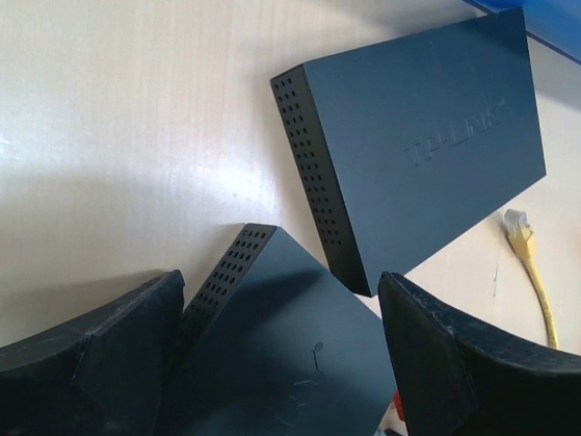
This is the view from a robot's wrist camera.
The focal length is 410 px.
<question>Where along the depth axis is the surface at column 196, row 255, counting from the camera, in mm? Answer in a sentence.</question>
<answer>The distance between the lens and the surface at column 196, row 255 is 155 mm.</answer>
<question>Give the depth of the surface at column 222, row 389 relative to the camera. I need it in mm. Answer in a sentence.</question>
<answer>In this image, the depth of the surface at column 222, row 389 is roughly 132 mm.</answer>
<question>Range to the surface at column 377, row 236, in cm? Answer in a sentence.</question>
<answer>Seen from the camera, the surface at column 377, row 236 lies at a depth of 17.2 cm.</answer>
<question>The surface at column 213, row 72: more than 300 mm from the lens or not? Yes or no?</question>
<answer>no</answer>
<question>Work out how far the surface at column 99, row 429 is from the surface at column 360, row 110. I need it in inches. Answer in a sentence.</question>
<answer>The actual distance between the surface at column 99, row 429 and the surface at column 360, row 110 is close to 5.5 in.</answer>
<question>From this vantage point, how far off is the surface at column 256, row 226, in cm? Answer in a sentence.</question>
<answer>Relative to the camera, the surface at column 256, row 226 sits at a depth of 15.6 cm.</answer>
